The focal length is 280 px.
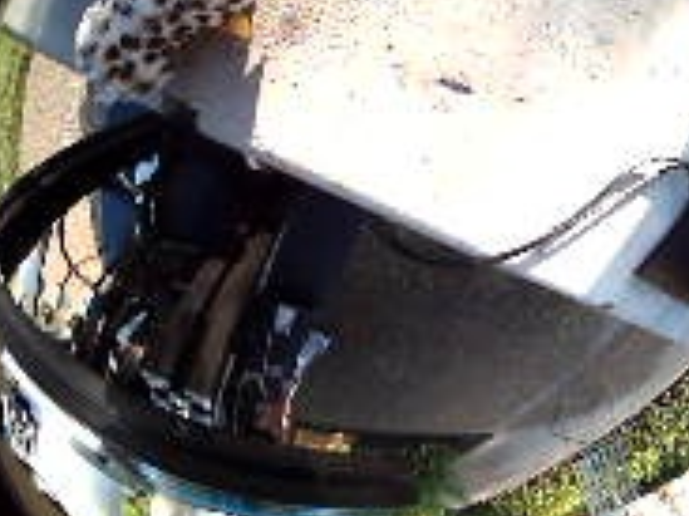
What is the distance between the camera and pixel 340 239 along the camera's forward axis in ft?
1.574

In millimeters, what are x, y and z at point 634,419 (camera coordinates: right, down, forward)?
(3516, 2426, 2158)

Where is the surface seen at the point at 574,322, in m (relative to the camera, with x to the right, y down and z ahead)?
(1.044, 0.344, 1.038)

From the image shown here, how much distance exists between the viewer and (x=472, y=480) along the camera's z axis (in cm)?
266.1

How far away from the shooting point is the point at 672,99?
0.129 metres

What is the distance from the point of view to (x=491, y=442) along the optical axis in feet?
6.136

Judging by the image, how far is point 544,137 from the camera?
19.1 cm

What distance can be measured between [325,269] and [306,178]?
0.919 feet

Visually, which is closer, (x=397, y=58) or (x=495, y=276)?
(x=397, y=58)

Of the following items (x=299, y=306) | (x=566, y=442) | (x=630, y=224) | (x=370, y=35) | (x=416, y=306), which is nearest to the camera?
(x=370, y=35)

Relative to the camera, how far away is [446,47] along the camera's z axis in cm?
16.5

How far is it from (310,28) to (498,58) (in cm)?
14.3

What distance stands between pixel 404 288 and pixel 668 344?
2.384 m

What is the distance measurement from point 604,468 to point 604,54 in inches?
199.86

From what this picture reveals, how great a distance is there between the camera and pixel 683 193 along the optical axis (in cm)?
18.7

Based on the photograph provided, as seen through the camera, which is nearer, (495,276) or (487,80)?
(487,80)

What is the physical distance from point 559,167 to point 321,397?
1.454 metres

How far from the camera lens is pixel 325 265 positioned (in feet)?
1.680

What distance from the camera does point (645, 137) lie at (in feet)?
0.531

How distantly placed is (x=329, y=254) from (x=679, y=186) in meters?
0.549

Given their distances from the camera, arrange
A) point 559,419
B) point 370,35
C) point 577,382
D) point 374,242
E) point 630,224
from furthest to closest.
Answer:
point 559,419 → point 577,382 → point 374,242 → point 630,224 → point 370,35

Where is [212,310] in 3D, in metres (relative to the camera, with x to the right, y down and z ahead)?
(-0.101, 0.039, 0.217)

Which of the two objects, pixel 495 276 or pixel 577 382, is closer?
pixel 495 276
